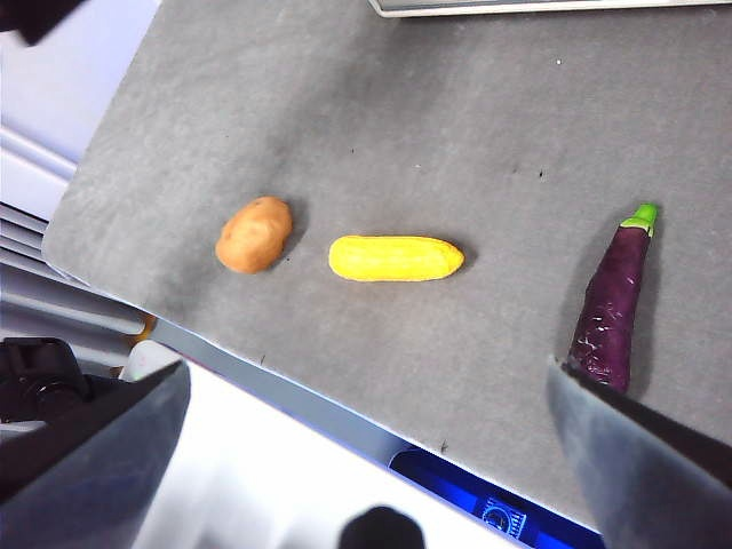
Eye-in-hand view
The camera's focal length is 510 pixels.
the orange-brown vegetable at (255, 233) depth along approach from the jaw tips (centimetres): 41.5
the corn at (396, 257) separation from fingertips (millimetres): 338
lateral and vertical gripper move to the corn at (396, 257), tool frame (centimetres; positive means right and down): 1.9, 8.1
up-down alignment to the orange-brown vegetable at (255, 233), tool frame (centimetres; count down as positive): 8.5
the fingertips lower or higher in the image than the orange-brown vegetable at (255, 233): lower
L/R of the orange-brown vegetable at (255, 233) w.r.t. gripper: left
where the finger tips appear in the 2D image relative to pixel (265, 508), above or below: above
